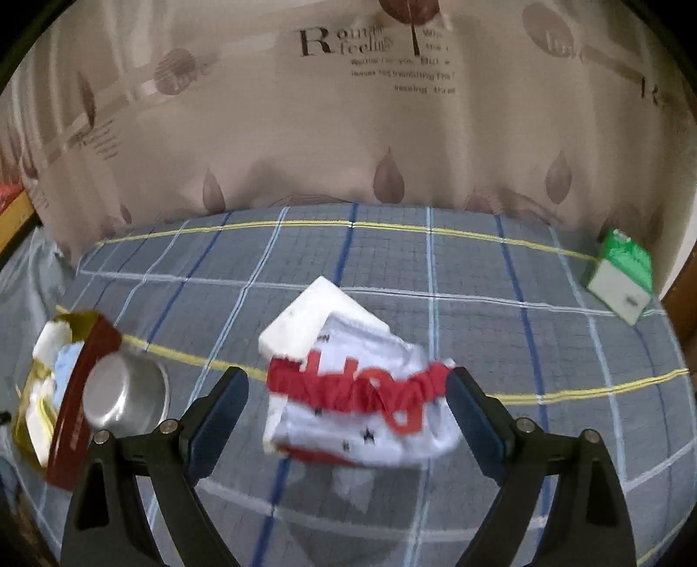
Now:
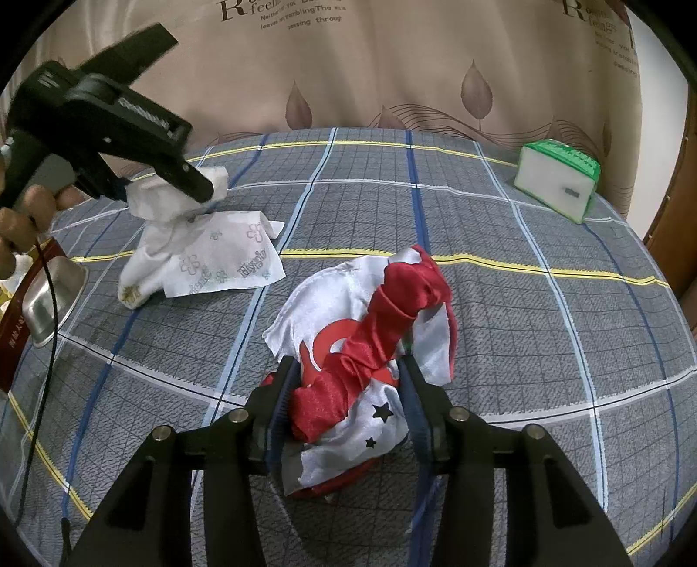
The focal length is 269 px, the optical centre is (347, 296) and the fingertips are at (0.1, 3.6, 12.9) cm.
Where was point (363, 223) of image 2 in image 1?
[492, 360]
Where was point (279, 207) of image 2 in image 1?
[411, 332]
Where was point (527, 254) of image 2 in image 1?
[600, 376]
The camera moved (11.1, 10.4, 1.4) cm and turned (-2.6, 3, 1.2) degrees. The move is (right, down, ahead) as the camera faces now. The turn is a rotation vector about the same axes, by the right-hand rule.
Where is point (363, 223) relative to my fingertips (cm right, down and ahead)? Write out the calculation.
In image 1: (492, 360)
Lens distortion: too large to triangulate
Estimated depth ≈ 20.9 cm
Right of the camera = (x - centre x) · depth / focal length = (363 - 347) · 20.9 / 269 = 1.2 cm
Down from the camera = (y - centre y) · depth / focal length = (223 - 296) · 20.9 / 269 = -5.7 cm
From the fingertips = (right, down, depth) - fingertips = (1.2, -5.7, 20.9) - (0.1, 3.6, 12.9) = (1.1, -9.3, 8.0) cm
Between the fingers? no
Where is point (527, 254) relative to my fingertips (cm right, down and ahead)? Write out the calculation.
In image 1: (600, 376)
Lens distortion: too large to triangulate
Estimated depth ≈ 18.0 cm
Right of the camera ≈ 14.6 cm
Down from the camera ≈ -3.4 cm
From the fingertips = (right, down, depth) - fingertips = (14.6, -3.4, 18.0) - (0.1, 3.6, 12.9) = (14.5, -7.0, 5.1) cm
Between the fingers? no
